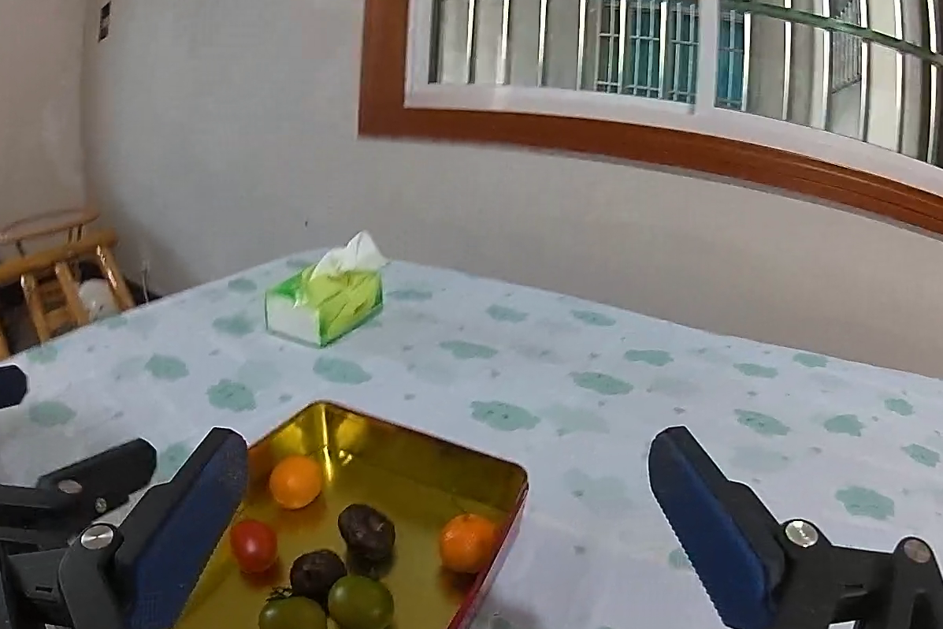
Operator: Depth check: which is nearer the camera, the green tissue box located at (310, 309) or the gold metal tray located at (424, 480)?
Robot: The gold metal tray
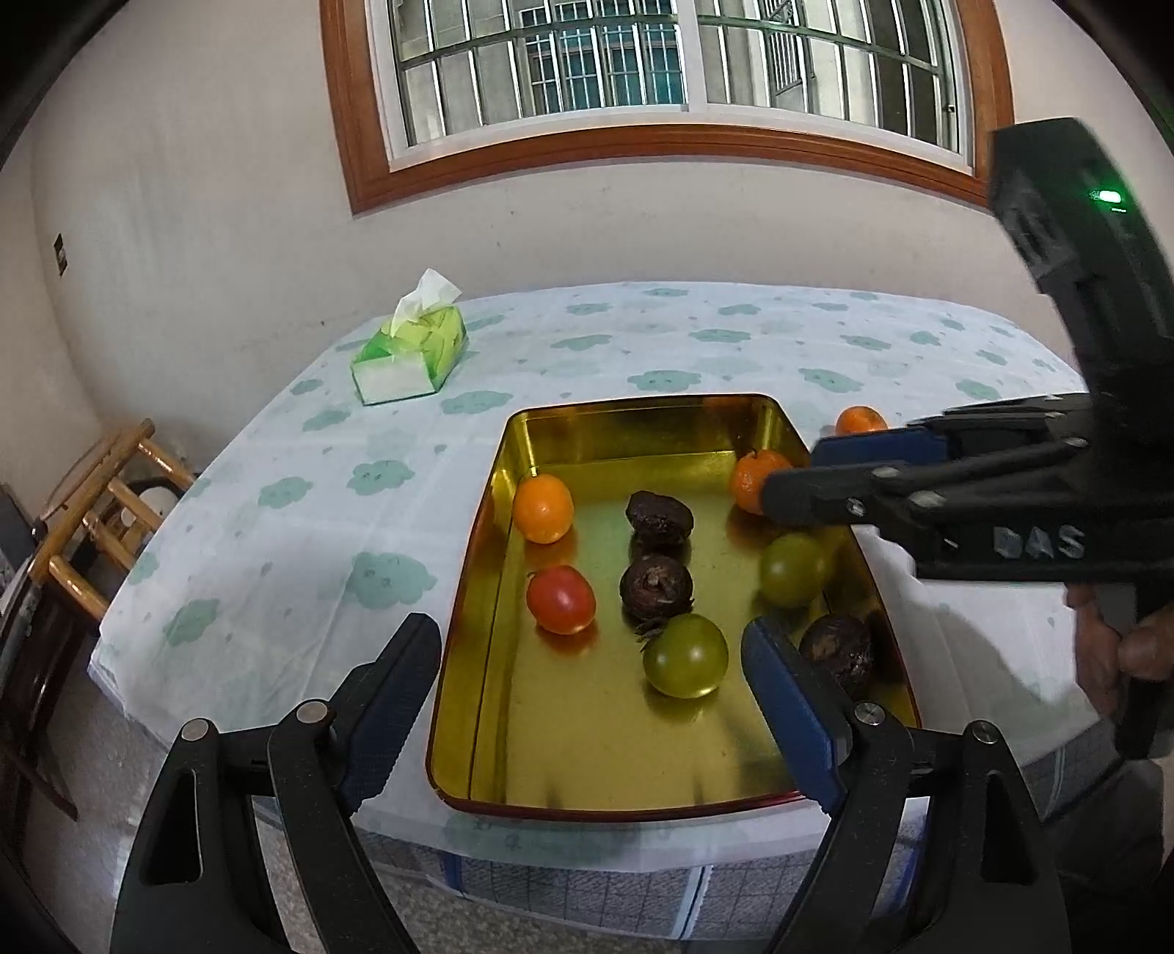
Operator: Depth check: which is nearer the camera, the orange located at (544, 508) or the red tomato located at (560, 597)?
Robot: The red tomato
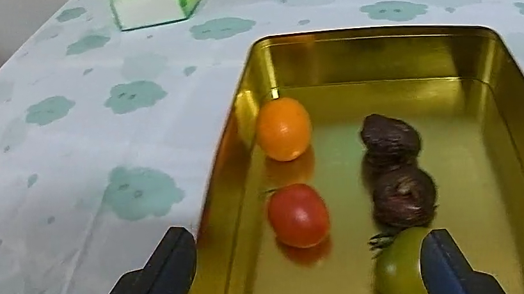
Operator: Depth check: which is nearer the camera, the red tomato located at (299, 217) or the green tomato located at (398, 275)?
Robot: The green tomato
